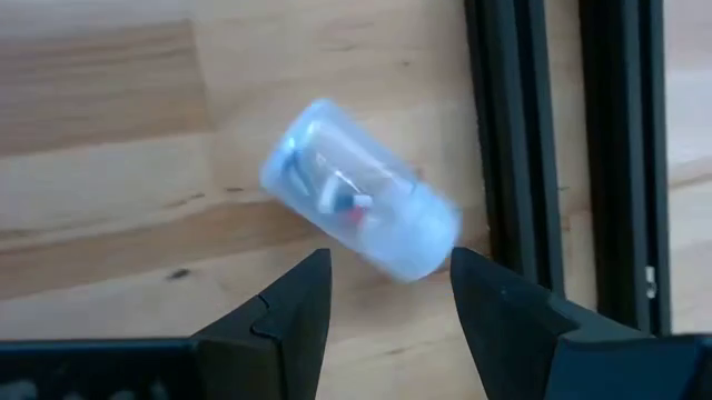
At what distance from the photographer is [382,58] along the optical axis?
137mm

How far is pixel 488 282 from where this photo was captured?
0.081m

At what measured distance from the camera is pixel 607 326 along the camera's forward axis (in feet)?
0.199

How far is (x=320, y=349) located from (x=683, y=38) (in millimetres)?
216

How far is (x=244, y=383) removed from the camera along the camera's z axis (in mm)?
45

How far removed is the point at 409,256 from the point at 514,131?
0.062 metres

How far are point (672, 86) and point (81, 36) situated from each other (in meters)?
0.247

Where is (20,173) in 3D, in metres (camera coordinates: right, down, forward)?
(-0.110, -0.009, 0.114)

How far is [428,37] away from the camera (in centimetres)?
14.0

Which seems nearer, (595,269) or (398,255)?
(398,255)

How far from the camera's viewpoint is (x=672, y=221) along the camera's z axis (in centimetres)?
18.2

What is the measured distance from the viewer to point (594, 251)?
0.172 metres

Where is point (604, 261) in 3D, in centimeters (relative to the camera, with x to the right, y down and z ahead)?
(11.3, 2.9, 16.8)

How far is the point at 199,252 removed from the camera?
0.428ft

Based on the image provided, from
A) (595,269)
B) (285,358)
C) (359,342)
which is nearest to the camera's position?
(285,358)

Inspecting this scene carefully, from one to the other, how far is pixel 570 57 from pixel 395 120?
0.282 feet

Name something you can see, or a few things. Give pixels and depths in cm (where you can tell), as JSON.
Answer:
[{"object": "clear bottle", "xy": [358, 220]}, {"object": "black frame rail", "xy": [523, 157], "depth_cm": 13.5}]

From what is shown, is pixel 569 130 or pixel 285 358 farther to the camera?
pixel 569 130
